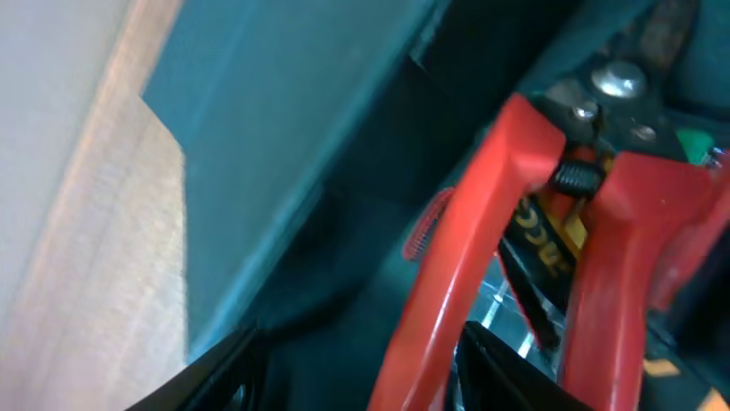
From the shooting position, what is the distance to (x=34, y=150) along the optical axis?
1.096 ft

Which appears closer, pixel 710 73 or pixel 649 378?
pixel 649 378

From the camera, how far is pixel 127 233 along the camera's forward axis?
29.9 cm

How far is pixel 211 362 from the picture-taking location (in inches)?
2.72

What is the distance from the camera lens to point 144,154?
0.29 m

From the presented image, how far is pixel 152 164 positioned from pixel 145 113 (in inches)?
1.71

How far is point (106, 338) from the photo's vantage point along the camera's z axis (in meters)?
0.31

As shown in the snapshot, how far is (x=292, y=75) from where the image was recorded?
139mm

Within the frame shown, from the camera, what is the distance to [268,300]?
0.405 ft

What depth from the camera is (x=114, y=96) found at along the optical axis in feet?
1.04

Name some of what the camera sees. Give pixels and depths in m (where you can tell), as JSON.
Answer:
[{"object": "container wall", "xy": [285, 136], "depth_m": 0.123}, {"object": "red pliers", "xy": [465, 236]}]

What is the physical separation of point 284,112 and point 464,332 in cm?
9.3

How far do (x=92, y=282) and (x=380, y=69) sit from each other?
1.158ft

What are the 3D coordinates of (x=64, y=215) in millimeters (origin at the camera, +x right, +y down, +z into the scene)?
(-294, 8, 357)

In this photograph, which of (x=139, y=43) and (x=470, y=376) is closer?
(x=470, y=376)

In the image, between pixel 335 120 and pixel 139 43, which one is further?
pixel 139 43

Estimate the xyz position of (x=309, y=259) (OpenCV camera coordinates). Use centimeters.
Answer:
(-1.9, 1.8, 12.6)

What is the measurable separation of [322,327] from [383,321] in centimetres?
3.0
